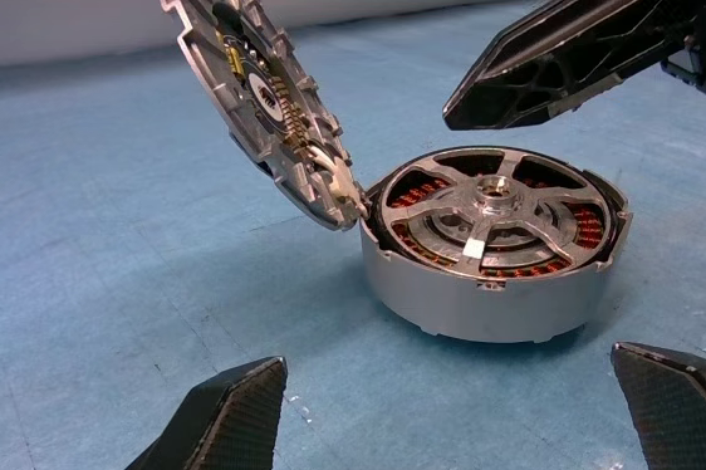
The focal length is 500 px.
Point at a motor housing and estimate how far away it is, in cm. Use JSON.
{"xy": [490, 303], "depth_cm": 14.6}
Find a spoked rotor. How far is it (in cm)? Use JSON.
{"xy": [496, 221], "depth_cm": 16.4}
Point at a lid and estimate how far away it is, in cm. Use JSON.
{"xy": [265, 101], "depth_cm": 14.5}
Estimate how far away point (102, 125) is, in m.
0.318
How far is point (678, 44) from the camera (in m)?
0.135
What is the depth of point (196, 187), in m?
0.254
